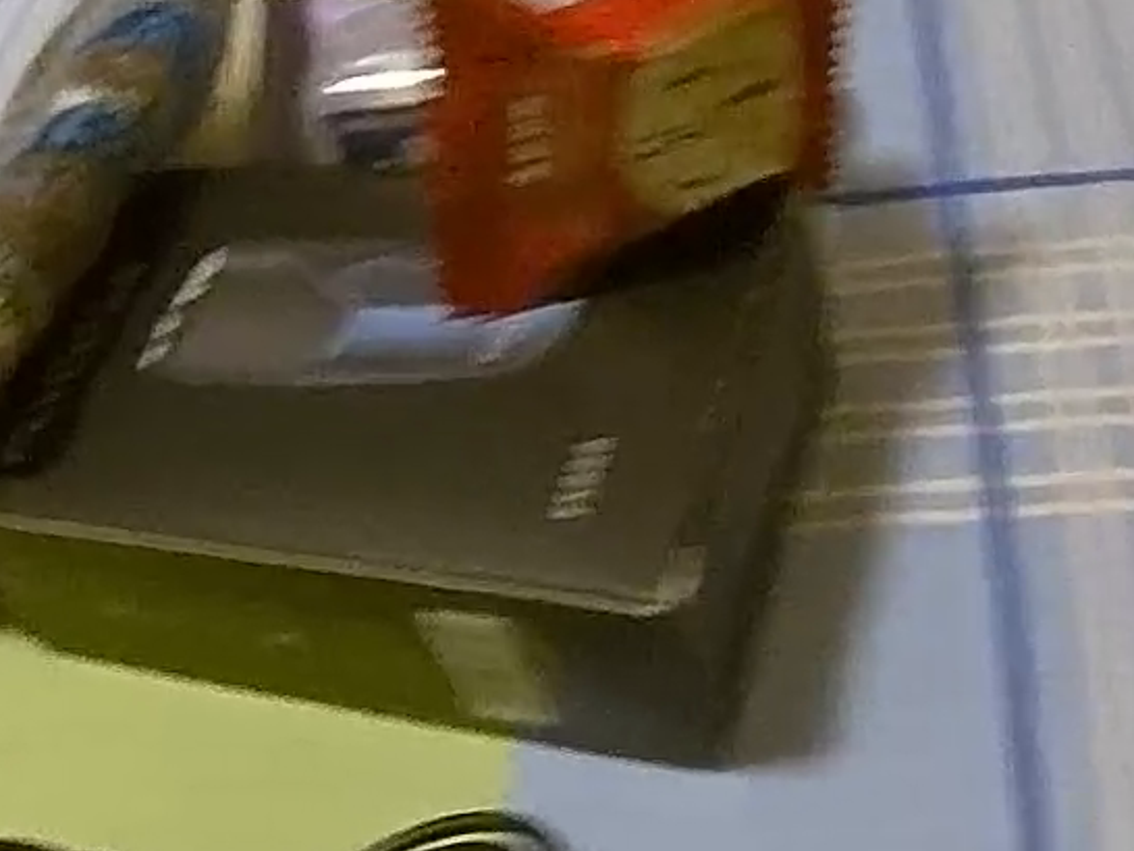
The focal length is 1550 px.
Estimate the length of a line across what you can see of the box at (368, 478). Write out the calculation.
Physical size ≈ 8.3 cm
Opposite edges: (332, 700), (417, 188)
Apparent size = √((417 - 332)² + (700 - 188)²) = 519 px
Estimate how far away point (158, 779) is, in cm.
24.5
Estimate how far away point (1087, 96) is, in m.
0.28
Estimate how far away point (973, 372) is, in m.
0.25
